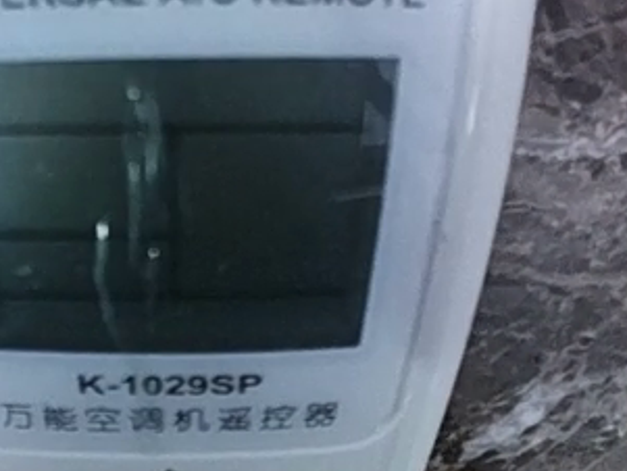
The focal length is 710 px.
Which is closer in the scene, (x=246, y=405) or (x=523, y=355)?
(x=246, y=405)

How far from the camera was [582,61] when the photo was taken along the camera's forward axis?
2.75 inches

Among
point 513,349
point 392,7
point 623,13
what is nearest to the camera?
point 392,7

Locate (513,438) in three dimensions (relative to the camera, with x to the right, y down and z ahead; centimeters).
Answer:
(3.0, 3.0, 10.0)

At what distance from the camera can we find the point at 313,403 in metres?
0.065

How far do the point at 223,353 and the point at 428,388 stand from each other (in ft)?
0.068

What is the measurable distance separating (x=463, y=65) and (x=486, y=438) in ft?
0.212

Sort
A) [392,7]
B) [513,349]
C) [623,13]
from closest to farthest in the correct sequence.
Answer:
[392,7] → [623,13] → [513,349]

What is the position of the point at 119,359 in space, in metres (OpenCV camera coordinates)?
(-0.016, 0.011, 0.059)

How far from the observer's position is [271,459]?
0.224 ft

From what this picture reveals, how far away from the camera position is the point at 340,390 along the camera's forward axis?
0.213 ft

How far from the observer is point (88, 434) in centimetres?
6.3

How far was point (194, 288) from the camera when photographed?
0.057 metres

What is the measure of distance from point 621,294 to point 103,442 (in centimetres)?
6.6

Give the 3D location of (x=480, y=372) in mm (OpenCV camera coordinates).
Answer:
(22, 18, 91)

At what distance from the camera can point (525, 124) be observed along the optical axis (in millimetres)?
73

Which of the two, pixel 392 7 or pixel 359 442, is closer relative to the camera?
pixel 392 7

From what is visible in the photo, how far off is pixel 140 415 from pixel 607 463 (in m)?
0.083

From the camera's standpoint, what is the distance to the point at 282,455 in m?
0.068

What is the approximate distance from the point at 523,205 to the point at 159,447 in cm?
4.6

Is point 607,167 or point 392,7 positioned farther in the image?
point 607,167

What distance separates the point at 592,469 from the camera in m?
0.110
